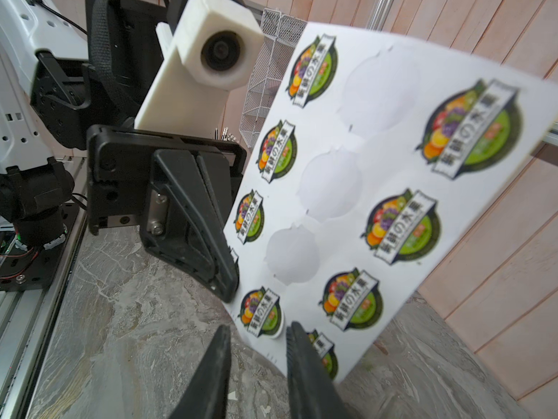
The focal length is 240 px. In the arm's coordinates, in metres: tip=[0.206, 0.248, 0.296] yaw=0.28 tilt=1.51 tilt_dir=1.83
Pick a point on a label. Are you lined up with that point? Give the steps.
Label: at (500, 93)
Spot straight below the gripper: below the image
Gap right in the image ≈ 0.035 m
Gap up in the image ≈ 0.005 m
Image right, in the arm's axes = (cos(yaw), sin(yaw)) = (cos(0.28), sin(0.28)) = (0.961, 0.276)
Image up, in the arm's axes = (-sin(yaw), cos(yaw)) = (-0.276, 0.961)
Move = gap right × image right + gap up × image up = 0.035 × (0.961, 0.276) + 0.005 × (-0.276, 0.961) = (0.032, 0.014) m
New position = tip + move = (0.206, 0.248) + (0.032, 0.014) = (0.238, 0.262) m
Length of the move = √(0.032² + 0.014²) = 0.035 m
Lined up (within 0.02 m)? 0.035 ≥ 0.02, so no
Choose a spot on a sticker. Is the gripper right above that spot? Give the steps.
Sticker: at (473, 126)
Spot straight below the gripper: below the image
Gap right in the image ≈ 0.032 m
Gap up in the image ≈ 0.004 m
Image right, in the arm's axes = (cos(yaw), sin(yaw)) = (cos(0.28), sin(0.28)) = (0.961, 0.276)
Image up, in the arm's axes = (-sin(yaw), cos(yaw)) = (-0.276, 0.961)
Move = gap right × image right + gap up × image up = 0.032 × (0.961, 0.276) + 0.004 × (-0.276, 0.961) = (0.030, 0.013) m
New position = tip + move = (0.206, 0.248) + (0.030, 0.013) = (0.236, 0.261) m
Length of the move = √(0.030² + 0.013²) = 0.033 m
Lined up (within 0.02 m)? 0.033 ≥ 0.02, so no
